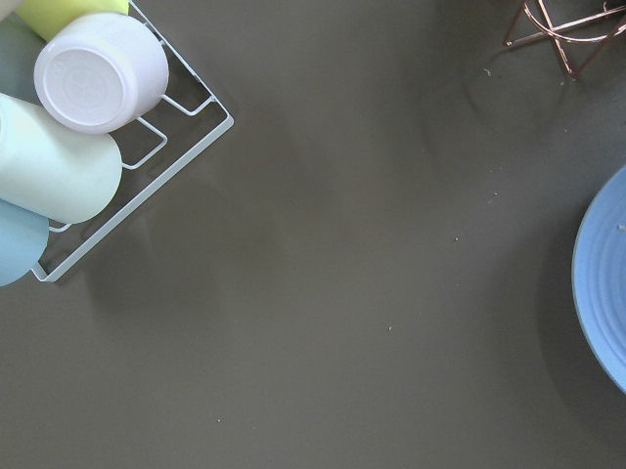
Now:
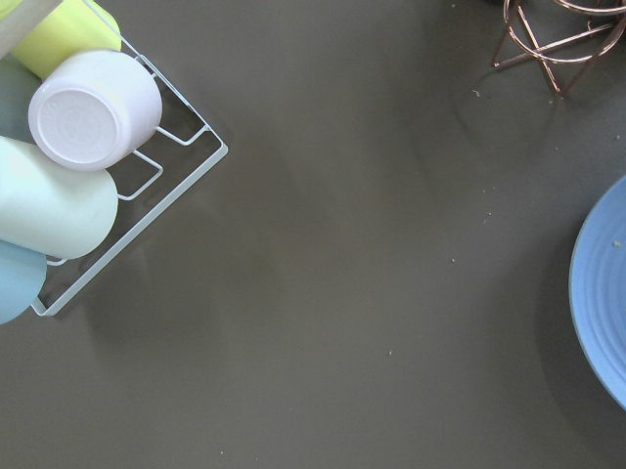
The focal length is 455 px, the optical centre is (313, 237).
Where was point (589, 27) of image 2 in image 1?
[604, 8]
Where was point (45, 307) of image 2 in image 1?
[46, 273]
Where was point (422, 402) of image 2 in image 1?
[419, 378]
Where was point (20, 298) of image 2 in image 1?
[20, 260]
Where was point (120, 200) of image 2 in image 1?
[124, 169]
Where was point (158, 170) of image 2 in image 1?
[163, 140]
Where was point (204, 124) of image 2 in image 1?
[211, 95]
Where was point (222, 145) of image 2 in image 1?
[228, 116]
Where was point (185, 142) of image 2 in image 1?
[190, 112]
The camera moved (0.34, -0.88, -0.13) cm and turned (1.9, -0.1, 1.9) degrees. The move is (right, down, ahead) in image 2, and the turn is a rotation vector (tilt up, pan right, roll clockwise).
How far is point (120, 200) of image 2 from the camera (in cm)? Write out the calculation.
Same point in image 1: (124, 169)
Lens distortion: small
With the camera's turn undone = (124, 169) rotated by (-1.9, 0.1, -1.9) degrees = (124, 191)
Disparity in y = 191 - 200 = -9 px, too small to triangulate
Estimated depth ≈ 42.8 cm
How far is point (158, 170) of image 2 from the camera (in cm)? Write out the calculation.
Same point in image 1: (163, 140)
Lens distortion: small
With the camera's turn undone = (163, 140) rotated by (-1.9, 0.1, -1.9) degrees = (162, 161)
Disparity in y = 161 - 170 = -9 px, too small to triangulate
Estimated depth ≈ 42.3 cm
